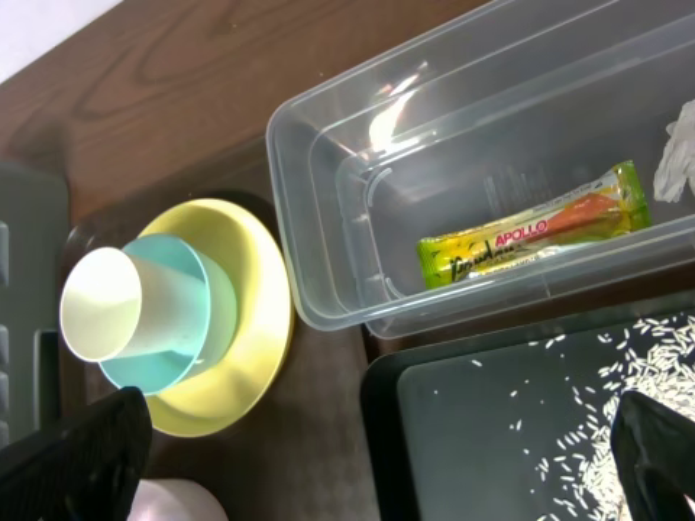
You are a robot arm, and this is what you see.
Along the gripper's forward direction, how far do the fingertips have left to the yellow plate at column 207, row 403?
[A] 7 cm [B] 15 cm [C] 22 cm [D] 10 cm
C
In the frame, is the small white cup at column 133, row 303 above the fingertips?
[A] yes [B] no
A
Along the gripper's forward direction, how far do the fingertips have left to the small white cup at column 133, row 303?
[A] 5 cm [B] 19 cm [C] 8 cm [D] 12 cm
B
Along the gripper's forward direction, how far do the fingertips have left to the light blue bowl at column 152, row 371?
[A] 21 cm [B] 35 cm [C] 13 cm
A
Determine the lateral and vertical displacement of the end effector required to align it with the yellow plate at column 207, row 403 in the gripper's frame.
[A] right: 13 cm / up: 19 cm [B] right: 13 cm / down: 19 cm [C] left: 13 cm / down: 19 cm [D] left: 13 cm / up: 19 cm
C
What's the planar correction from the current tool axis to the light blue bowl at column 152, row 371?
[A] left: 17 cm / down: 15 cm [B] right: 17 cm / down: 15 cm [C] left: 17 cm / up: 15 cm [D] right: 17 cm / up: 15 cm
A
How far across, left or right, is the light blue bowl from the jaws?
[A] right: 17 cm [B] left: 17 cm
B
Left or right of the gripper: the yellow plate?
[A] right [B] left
B
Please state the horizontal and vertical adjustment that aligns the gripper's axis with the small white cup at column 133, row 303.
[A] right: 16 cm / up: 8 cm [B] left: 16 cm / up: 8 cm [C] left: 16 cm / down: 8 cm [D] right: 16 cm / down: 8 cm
C
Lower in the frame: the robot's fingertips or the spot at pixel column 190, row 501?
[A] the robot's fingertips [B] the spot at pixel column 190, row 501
B
